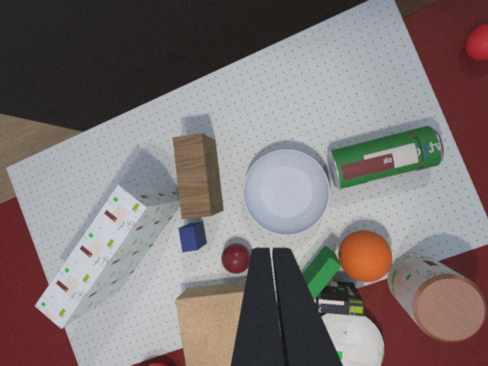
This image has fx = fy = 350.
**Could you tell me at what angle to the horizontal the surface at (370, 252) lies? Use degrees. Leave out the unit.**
21

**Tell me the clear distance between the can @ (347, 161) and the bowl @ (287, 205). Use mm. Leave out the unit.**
8

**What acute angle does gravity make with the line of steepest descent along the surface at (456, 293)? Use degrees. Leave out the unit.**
90

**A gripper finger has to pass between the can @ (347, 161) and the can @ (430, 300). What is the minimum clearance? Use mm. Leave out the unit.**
109

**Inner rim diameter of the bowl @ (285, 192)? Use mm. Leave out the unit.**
113

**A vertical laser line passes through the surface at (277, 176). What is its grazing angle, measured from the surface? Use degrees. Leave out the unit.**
90

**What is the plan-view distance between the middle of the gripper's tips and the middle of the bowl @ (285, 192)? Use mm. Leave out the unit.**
9

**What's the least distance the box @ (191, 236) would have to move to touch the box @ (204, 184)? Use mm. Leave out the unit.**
13

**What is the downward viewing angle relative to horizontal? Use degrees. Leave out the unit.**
81

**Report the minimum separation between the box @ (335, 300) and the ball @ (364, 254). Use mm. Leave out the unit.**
12

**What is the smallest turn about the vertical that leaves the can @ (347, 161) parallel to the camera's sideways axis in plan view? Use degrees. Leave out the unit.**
14

